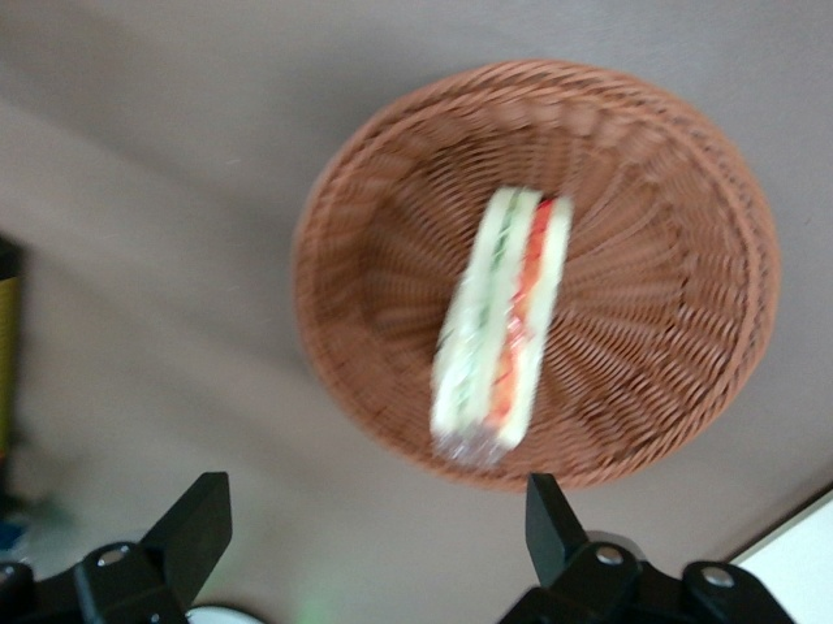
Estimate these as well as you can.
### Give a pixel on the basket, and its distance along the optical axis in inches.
(391, 222), 13.6 inches

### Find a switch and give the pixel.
Not in the image

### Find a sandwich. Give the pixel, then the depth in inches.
(505, 326), 11.0 inches

